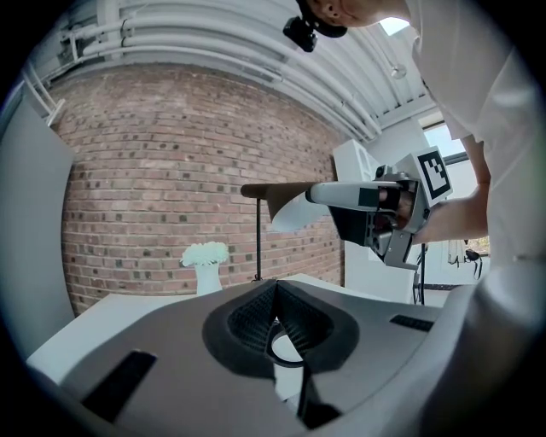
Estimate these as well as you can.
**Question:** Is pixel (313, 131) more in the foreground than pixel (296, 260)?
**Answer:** no

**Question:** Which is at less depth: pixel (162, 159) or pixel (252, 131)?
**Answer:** pixel (162, 159)

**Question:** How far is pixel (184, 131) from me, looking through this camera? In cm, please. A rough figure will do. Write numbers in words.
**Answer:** sixty-three centimetres

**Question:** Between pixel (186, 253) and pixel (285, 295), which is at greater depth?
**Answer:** pixel (186, 253)

